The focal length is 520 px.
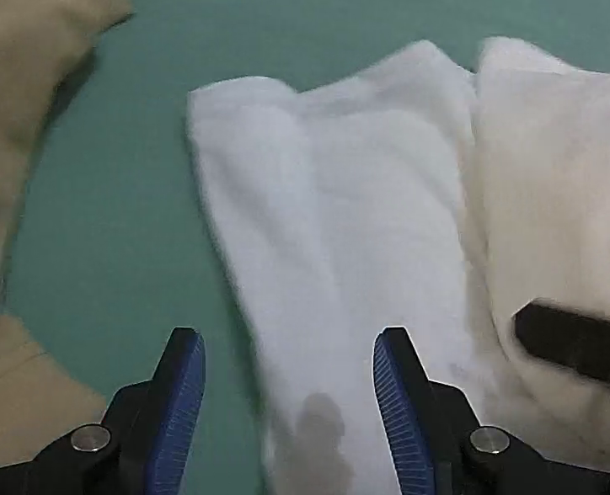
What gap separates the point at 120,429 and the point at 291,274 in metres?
0.109

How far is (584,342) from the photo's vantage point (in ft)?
0.381

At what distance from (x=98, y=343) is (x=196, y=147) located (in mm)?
87

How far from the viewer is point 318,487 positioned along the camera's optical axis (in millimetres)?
152

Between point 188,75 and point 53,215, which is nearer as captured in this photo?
point 53,215

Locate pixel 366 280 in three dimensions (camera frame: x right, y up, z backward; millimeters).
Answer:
(22, -12, -188)

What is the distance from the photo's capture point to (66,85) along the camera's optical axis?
21.5 centimetres

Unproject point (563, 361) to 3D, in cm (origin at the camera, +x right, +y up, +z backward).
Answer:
(6.5, -3.0, -11.8)

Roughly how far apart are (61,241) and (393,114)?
0.152 m

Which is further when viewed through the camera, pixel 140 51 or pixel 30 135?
pixel 140 51

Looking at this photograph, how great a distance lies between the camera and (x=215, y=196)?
194mm

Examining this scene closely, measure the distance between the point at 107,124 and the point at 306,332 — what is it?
0.404 ft

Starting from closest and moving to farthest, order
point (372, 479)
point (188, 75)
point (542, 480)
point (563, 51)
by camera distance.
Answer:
1. point (542, 480)
2. point (372, 479)
3. point (188, 75)
4. point (563, 51)

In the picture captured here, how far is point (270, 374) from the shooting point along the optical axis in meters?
0.165

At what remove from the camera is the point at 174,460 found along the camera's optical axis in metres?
0.085

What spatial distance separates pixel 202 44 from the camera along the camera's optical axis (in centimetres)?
24.9

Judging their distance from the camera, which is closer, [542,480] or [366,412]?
[542,480]

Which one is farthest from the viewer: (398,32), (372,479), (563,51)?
(563,51)

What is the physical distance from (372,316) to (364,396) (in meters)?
0.029

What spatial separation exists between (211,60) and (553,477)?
0.233 meters

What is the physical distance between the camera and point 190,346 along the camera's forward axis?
0.351 ft

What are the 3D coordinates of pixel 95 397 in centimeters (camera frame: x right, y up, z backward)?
(-6.4, -4.7, -14.7)

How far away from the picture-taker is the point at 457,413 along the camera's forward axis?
0.287ft
